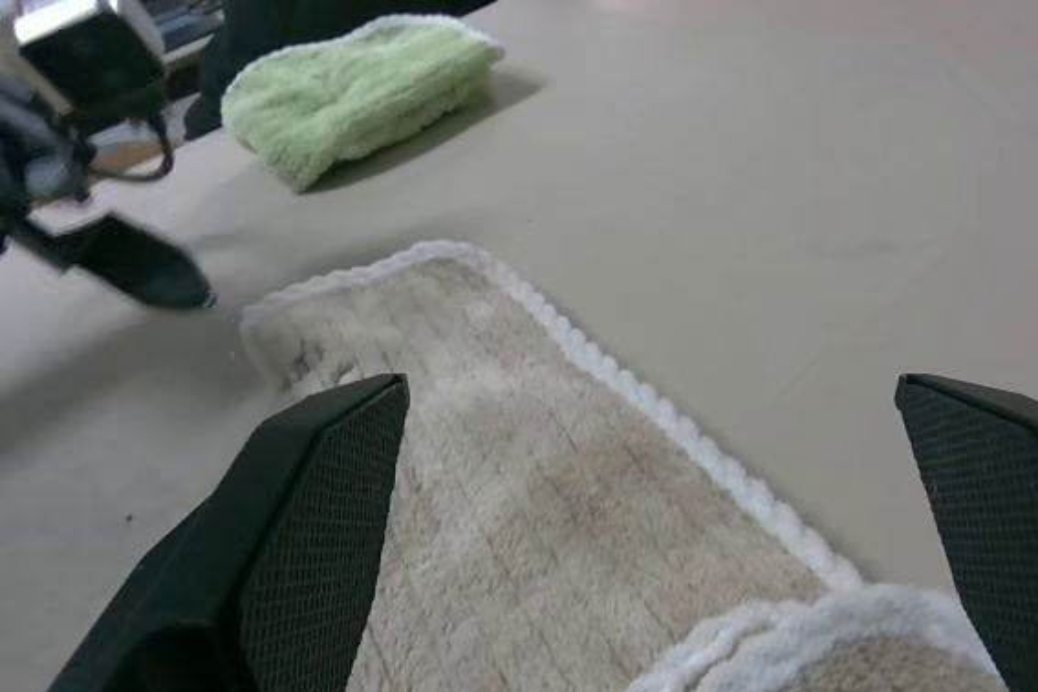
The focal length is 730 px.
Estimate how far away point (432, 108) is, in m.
0.45
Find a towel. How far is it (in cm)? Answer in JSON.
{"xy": [312, 107], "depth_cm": 44.1}
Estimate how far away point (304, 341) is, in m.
0.28
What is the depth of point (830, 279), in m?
0.25
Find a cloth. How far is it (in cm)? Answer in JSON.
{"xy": [599, 592], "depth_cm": 16.7}
